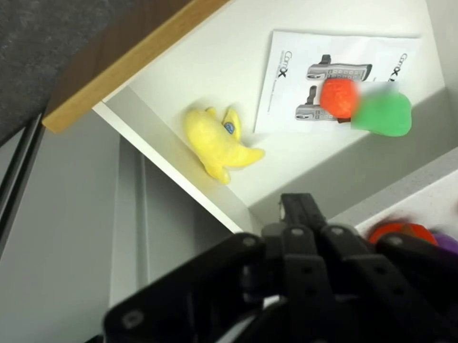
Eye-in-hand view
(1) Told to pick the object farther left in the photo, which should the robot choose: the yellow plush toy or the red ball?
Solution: The yellow plush toy
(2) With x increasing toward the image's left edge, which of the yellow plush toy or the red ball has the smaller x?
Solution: The red ball
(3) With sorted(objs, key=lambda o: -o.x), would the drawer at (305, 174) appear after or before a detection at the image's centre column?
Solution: Before
